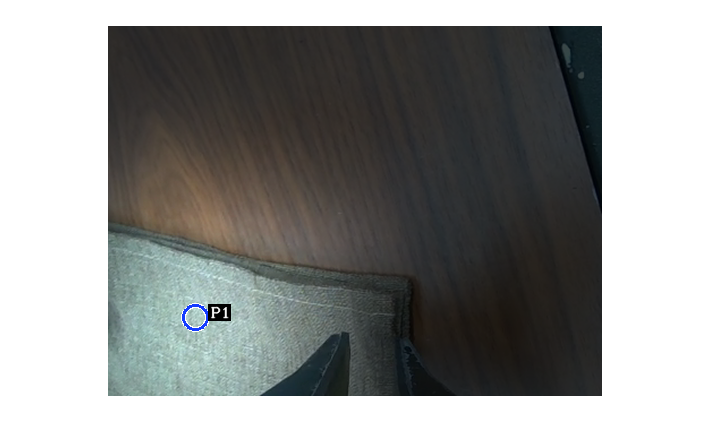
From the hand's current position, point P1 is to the left.
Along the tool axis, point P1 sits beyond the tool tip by 4.0cm.
